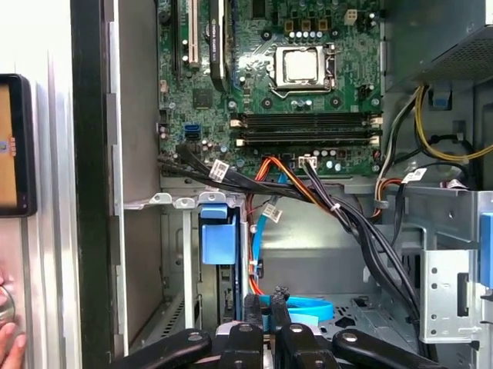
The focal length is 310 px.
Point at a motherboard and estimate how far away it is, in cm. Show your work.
Location: (264, 78)
Opposite edges: (159, 88), (380, 88)
Size in pixels = 380 - 159 = 221 px
Physical size ≈ 24.1 cm
Distance from the camera = focal length × physical size / size in pixels = 310 × 24.1 / 221 = 33.8 cm
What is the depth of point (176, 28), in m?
0.33
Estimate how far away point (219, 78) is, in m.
0.27
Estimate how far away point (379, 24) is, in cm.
33.0
